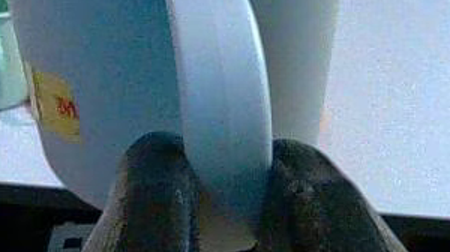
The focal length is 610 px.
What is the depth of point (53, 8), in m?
0.111
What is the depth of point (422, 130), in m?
0.489
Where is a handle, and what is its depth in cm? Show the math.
Position in the image: (218, 96)
Edges: (180, 106), (269, 94)
Apparent size = sqrt((269 - 180)^2 + (106 - 94)^2) = 90 px
Actual size ≈ 1.3 cm
Distance = focal length * actual size / apparent size = 610 * 1.3 / 90 = 8.8 cm
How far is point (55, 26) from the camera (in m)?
0.113
